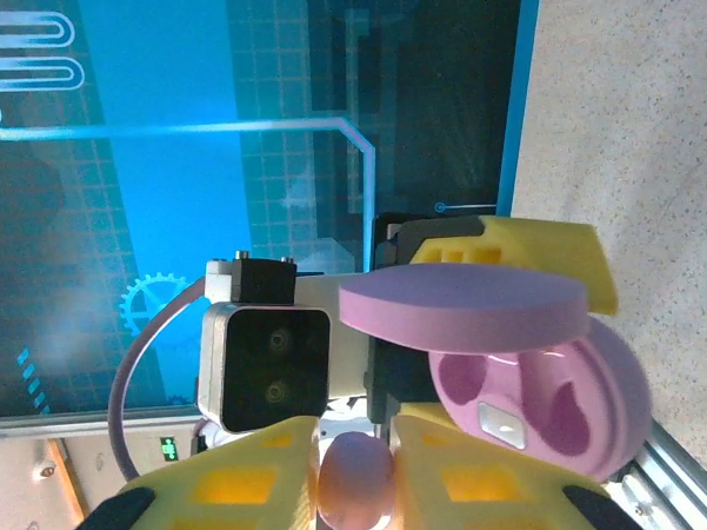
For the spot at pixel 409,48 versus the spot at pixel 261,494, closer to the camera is the spot at pixel 261,494.
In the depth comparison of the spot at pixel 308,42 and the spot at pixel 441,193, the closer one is the spot at pixel 308,42.
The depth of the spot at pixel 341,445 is 3.4 inches.
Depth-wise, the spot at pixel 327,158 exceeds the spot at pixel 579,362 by 24.7 inches.
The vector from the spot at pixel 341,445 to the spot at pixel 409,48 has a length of 26.9 inches.
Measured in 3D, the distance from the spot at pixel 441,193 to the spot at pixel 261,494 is 28.6 inches.
